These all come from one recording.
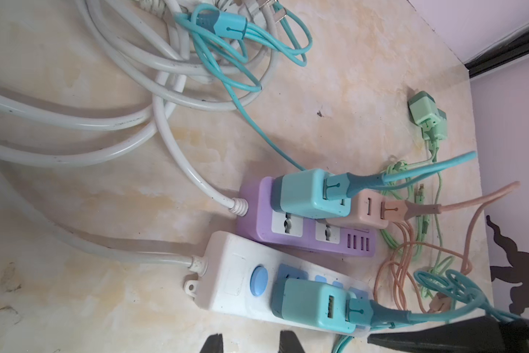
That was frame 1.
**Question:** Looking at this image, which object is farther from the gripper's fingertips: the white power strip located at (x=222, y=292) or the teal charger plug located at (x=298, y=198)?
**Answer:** The teal charger plug.

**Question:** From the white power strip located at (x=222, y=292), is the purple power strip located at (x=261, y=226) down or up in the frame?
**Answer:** Up.

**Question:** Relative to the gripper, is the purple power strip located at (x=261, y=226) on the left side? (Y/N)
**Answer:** N.

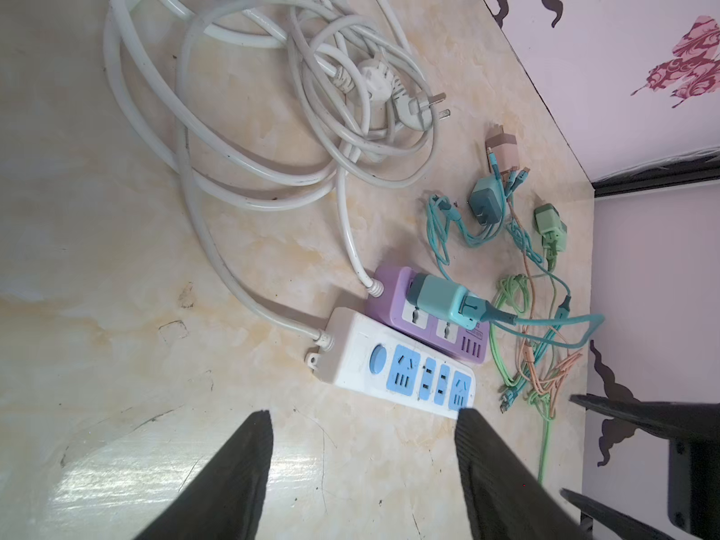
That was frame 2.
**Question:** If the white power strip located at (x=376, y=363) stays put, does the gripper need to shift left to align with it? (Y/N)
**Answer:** N.

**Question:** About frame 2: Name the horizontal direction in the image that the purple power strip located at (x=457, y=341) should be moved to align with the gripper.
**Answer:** Left.

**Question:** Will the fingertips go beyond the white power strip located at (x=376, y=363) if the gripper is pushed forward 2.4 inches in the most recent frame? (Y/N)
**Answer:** N.

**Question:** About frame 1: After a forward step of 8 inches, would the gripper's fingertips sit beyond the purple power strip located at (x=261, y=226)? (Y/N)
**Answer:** Y.

